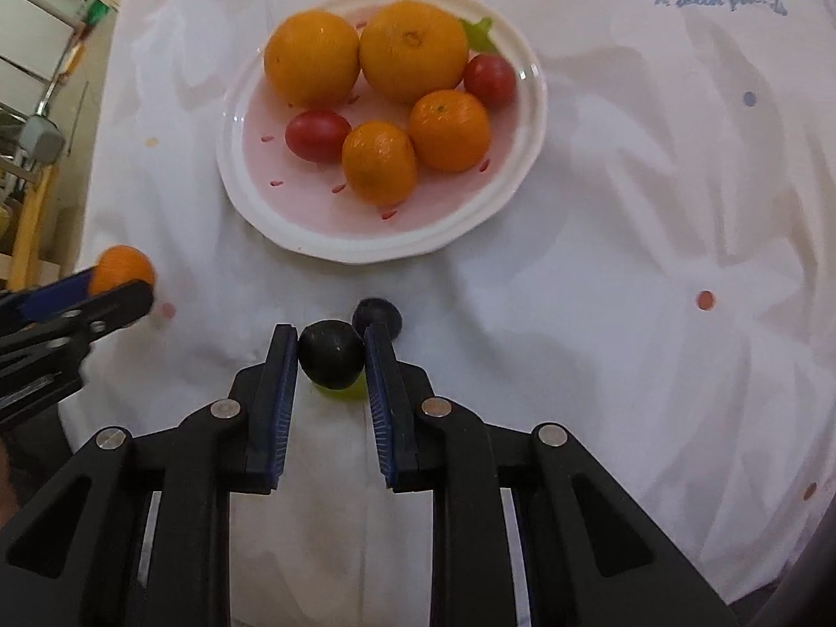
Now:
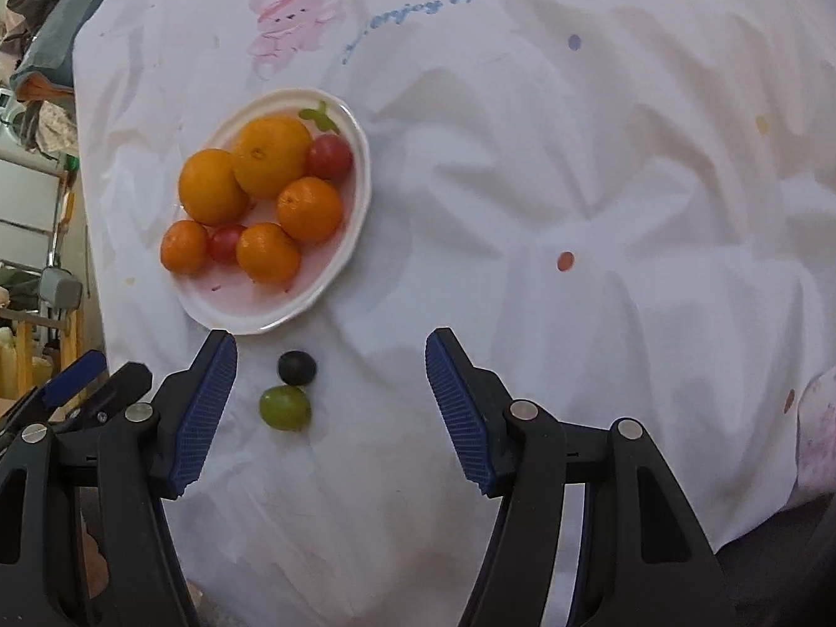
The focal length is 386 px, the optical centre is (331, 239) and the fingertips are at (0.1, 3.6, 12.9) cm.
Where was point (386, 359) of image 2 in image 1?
[514, 345]
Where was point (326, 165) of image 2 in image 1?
[493, 88]
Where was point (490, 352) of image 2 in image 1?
[637, 371]
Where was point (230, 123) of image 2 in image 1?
out of view
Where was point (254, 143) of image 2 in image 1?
[410, 24]
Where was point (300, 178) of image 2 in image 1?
[453, 89]
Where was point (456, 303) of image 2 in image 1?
[602, 304]
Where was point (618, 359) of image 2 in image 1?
[722, 413]
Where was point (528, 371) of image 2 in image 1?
[654, 403]
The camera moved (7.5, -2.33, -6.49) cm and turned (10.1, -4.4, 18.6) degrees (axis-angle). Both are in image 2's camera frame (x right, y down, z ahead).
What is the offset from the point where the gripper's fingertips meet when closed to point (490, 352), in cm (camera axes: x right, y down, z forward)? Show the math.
In image 1: (637, 371)
Lens distortion: too large to triangulate
Depth ≈ 16.6 cm
Right of the camera ≈ 7.5 cm
Down from the camera ≈ 5.4 cm
Offset = (right, down, depth) − fingertips = (7.5, 5.4, 16.6) − (0.1, 3.6, 12.9) = (7.4, 1.8, 3.7) cm
Between the fingers? no
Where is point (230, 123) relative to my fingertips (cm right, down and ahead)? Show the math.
In image 1: out of view, so can't triangulate
Depth ≈ 32.9 cm
Right of the camera ≈ -9.1 cm
Down from the camera ≈ -10.4 cm
Offset = (right, down, depth) − fingertips = (-9.1, -10.4, 32.9) − (0.1, 3.6, 12.9) = (-9.2, -14.0, 20.0) cm
Between the fingers? no
